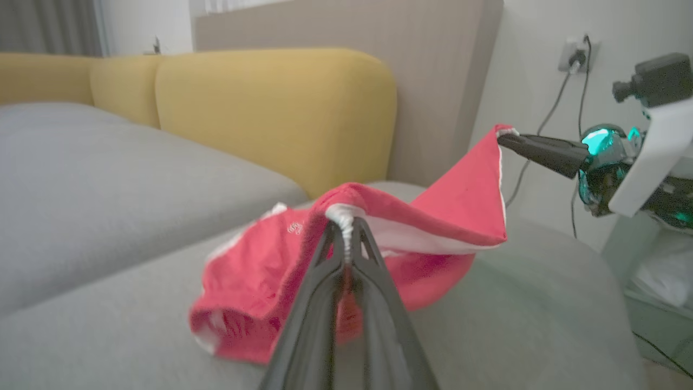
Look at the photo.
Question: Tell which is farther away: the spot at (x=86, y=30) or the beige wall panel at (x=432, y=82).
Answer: The spot at (x=86, y=30), it's more distant.

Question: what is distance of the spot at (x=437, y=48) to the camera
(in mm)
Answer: It's roughly 733 mm from the lens.

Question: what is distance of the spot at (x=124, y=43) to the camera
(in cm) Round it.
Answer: About 211 cm.

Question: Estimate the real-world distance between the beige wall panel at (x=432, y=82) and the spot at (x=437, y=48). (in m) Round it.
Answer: That's roughly 0.09 m.

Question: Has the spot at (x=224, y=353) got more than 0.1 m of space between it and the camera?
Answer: Yes

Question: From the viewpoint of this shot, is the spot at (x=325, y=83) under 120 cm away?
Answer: Yes

